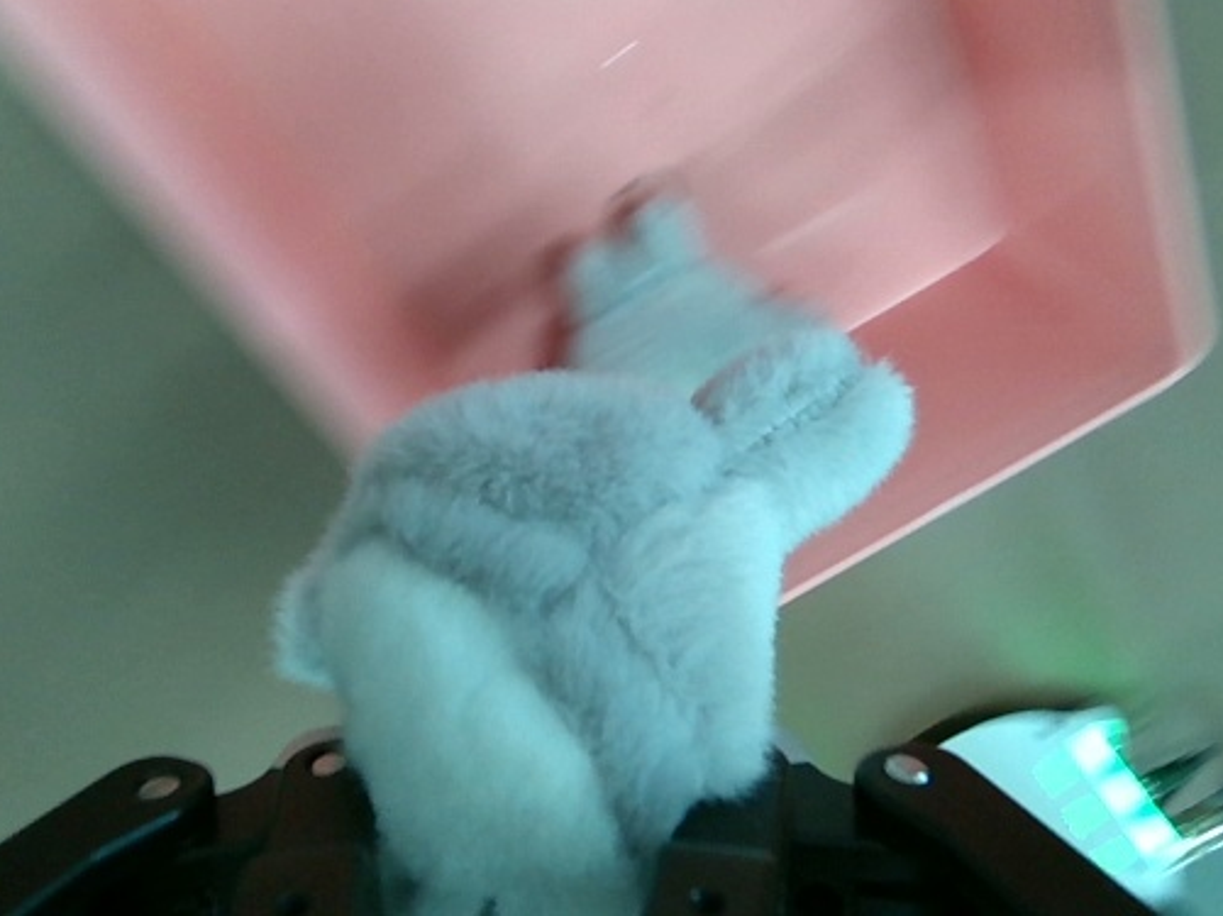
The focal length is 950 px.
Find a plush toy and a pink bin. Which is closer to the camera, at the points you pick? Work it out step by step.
Plush toy: at (540, 587), depth ≈ 11.5 cm
Pink bin: at (367, 6), depth ≈ 29.4 cm
Comparison: 11.5 < 29.4
Closer to the camera: plush toy
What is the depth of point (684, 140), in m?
0.34
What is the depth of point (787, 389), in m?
0.14
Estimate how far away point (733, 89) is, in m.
0.33
